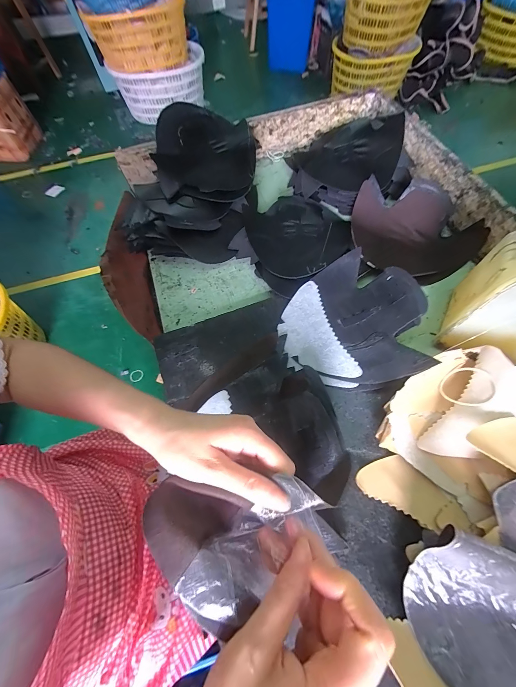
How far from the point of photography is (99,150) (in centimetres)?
191.7

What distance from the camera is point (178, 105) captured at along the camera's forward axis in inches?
19.04

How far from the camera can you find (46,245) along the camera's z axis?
1.561m

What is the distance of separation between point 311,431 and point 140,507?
0.857 feet

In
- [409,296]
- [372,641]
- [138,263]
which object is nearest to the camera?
[372,641]

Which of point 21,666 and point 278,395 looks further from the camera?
point 278,395

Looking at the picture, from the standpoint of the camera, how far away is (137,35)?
159.2cm

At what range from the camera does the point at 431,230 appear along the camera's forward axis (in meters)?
0.453

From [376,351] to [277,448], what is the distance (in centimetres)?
19.8

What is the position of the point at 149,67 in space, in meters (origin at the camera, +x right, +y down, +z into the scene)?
(-0.695, -1.761, 1.704)

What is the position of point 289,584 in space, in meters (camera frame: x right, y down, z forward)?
(0.019, 0.149, 0.165)

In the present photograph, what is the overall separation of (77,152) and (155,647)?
2604mm

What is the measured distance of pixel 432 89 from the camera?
6.304 feet

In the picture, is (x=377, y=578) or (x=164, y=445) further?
(x=377, y=578)

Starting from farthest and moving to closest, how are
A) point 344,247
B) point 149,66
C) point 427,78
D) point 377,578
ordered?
point 427,78
point 149,66
point 344,247
point 377,578

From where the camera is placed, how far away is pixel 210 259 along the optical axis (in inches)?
17.78

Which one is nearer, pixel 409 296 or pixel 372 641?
pixel 372 641

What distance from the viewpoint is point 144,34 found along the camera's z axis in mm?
1637

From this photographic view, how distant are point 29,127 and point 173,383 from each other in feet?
8.839

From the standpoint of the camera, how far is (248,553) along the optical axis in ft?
0.623

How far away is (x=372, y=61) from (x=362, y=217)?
2172 mm

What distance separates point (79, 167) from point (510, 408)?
2459mm

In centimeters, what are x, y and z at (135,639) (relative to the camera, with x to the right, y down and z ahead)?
(-14.0, 33.7, 30.4)
